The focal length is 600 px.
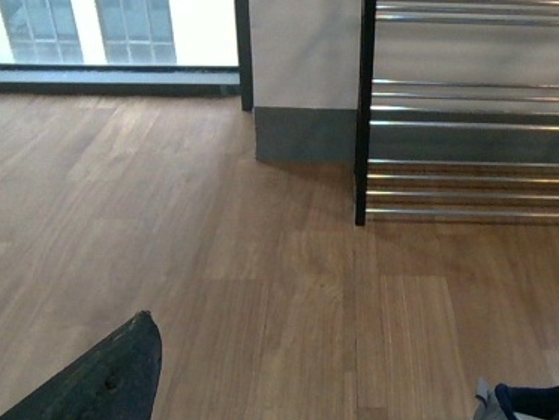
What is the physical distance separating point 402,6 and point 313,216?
373 millimetres

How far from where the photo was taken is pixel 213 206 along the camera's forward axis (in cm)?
108.2

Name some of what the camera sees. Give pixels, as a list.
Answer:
- shoe rack (525, 108)

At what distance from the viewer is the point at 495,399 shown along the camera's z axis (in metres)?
0.601

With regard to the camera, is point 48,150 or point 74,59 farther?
point 74,59

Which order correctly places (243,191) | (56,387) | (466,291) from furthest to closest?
(243,191), (466,291), (56,387)

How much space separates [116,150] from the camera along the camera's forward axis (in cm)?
129.8

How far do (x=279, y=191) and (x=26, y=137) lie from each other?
0.629m

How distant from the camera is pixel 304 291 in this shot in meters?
0.863

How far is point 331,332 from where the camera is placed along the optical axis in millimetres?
793

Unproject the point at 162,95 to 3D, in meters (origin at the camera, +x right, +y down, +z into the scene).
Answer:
(-0.295, -0.294, 1.569)

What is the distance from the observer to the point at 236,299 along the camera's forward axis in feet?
2.819

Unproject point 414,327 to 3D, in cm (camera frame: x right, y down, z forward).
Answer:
(18.1, 15.8, 78.8)

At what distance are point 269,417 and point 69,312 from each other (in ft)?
1.104

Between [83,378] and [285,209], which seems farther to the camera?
[285,209]

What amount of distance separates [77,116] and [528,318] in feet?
3.690

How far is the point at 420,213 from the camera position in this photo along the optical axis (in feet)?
3.224

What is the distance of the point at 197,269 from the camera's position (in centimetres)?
92.3
